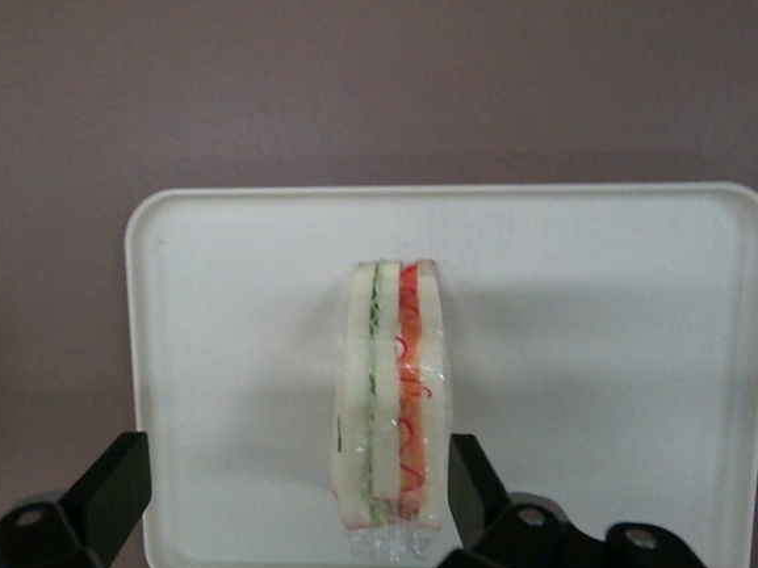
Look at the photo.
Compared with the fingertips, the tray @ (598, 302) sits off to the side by 16.8 cm to the right.
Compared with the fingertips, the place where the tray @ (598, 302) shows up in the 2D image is higher.
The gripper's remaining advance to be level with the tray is 14.5 cm.
